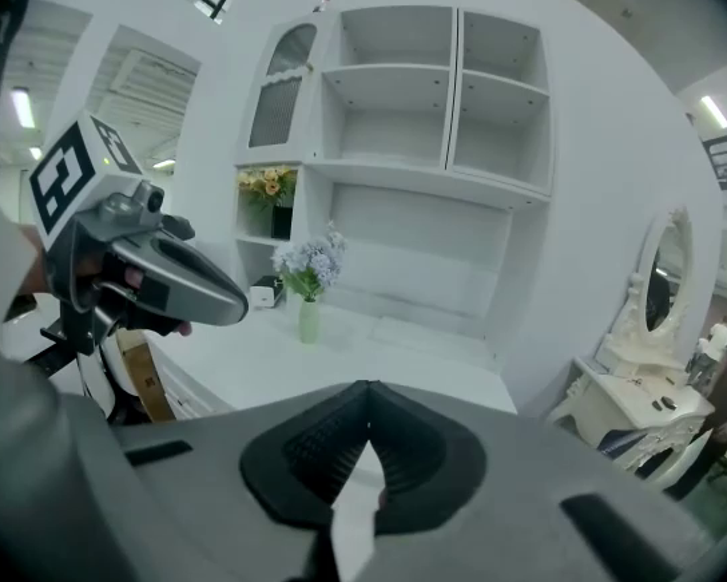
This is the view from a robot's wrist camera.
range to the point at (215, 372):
15.2 inches
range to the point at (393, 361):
21.4 inches
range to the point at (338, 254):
18.5 inches
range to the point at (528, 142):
17.2 inches
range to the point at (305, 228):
24.7 inches
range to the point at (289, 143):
20.0 inches
